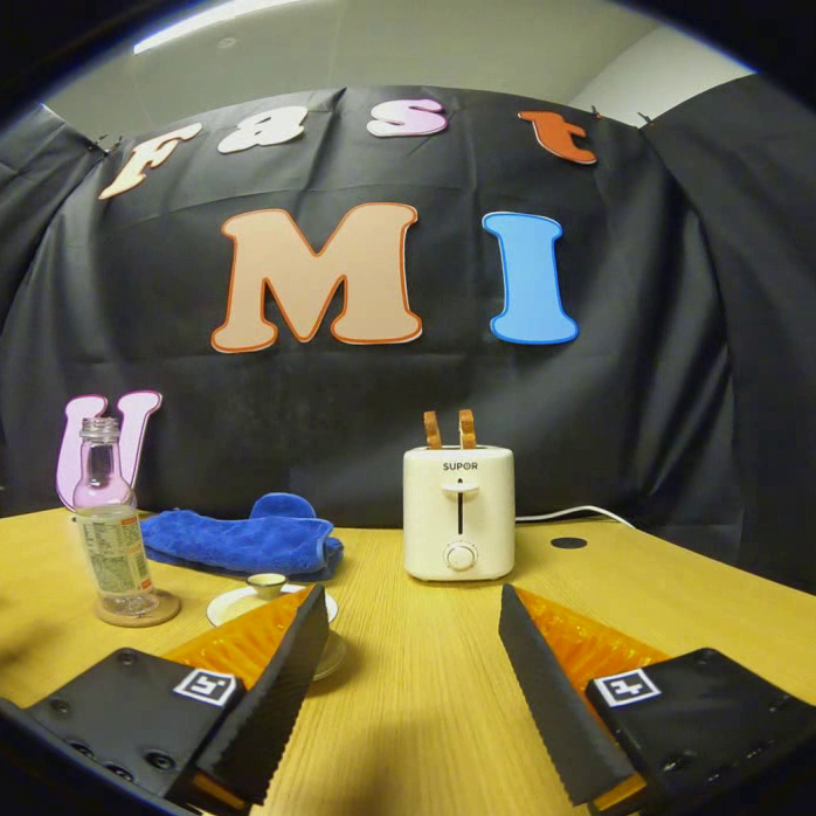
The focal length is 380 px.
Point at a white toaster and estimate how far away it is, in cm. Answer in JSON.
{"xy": [455, 477], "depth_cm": 39.1}
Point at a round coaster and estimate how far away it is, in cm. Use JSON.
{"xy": [170, 603], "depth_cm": 27.0}
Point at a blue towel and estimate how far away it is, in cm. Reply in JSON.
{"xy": [278, 541], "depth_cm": 41.8}
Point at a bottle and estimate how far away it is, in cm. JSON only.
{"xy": [118, 539], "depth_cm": 22.8}
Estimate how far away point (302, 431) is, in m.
0.651
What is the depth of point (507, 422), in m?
0.641
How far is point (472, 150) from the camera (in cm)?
65.0
